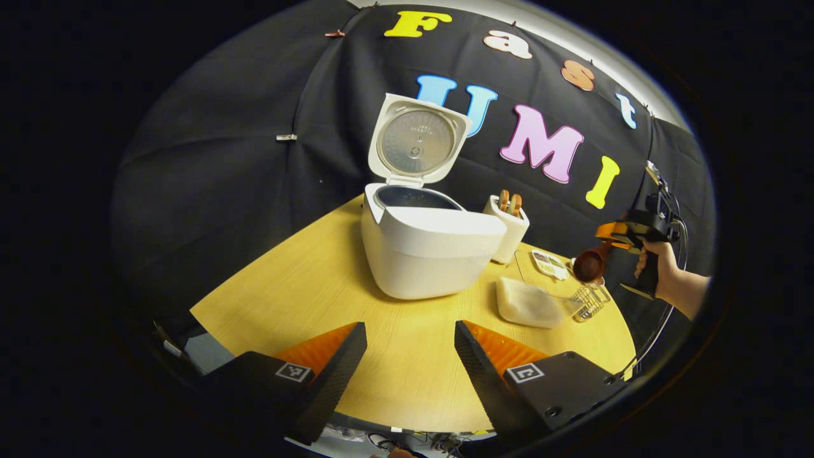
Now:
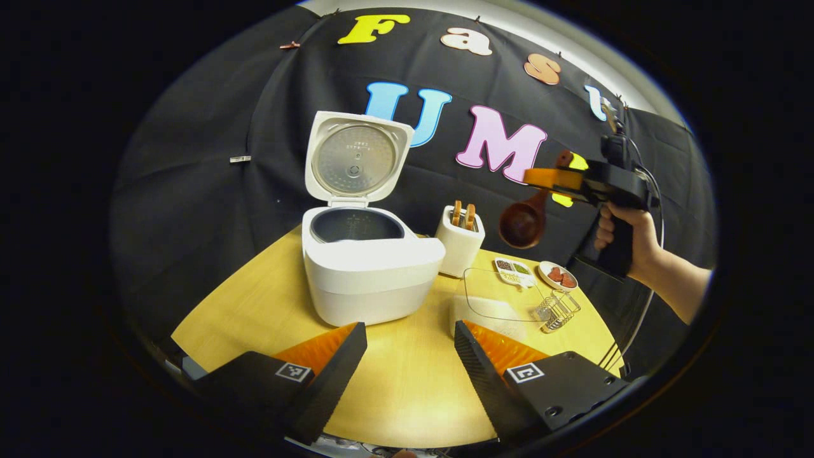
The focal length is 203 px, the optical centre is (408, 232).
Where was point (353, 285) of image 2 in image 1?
[426, 247]
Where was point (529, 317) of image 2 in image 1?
[563, 305]
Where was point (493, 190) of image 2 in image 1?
[532, 186]
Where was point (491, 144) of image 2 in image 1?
[533, 142]
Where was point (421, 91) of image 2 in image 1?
[468, 87]
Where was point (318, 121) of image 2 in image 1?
[388, 102]
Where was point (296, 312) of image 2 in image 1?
[349, 284]
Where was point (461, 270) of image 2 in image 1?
[506, 255]
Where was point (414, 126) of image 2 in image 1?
[463, 119]
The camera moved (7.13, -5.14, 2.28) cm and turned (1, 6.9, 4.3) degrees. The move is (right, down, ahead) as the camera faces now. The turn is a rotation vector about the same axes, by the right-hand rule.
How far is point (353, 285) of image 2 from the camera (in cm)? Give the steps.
Match in image 1: (426, 247)
Lens distortion: too large to triangulate
Depth ≈ 25.6 cm
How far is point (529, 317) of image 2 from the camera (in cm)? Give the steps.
Match in image 1: (563, 305)
Lens distortion: too large to triangulate
Depth ≈ 45.2 cm
